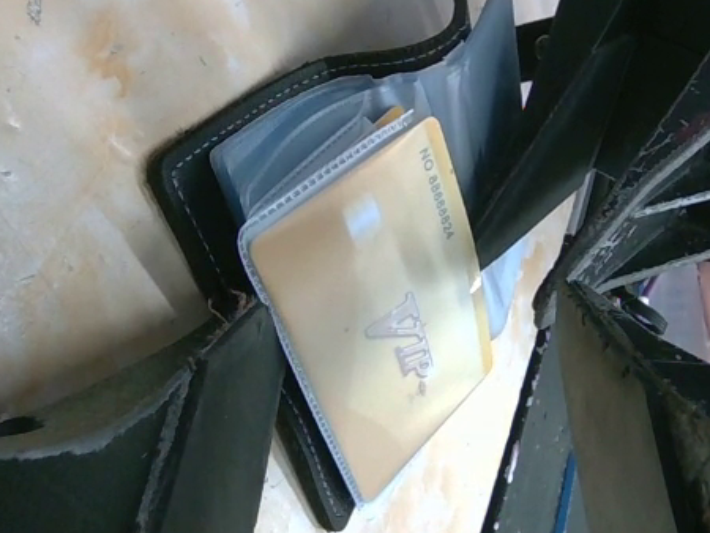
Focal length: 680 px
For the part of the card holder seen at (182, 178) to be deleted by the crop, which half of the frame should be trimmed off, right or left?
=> left
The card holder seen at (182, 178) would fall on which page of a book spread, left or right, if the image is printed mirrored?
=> right
